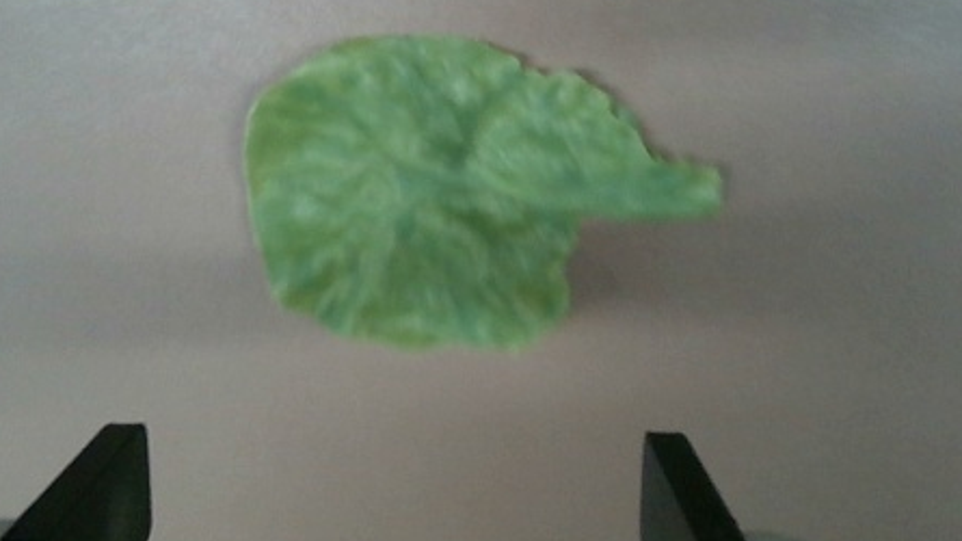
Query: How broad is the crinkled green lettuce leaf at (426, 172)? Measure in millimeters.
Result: Approximately 100 mm.
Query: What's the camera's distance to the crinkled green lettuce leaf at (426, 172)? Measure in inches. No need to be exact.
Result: Approximately 11 in.
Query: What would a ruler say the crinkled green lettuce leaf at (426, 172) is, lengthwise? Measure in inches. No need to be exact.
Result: Approximately 6 in.
